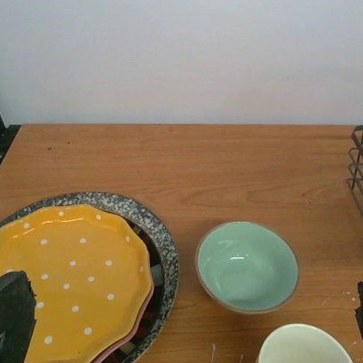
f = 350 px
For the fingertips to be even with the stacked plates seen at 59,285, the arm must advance 21.5 centimetres.
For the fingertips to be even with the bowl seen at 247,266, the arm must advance 27.6 centimetres.
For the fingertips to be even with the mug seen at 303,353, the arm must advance 14.6 centimetres.
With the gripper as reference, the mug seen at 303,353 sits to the right.
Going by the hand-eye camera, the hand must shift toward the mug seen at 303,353 down.
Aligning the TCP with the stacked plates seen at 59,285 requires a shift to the left.
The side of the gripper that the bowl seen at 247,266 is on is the right.
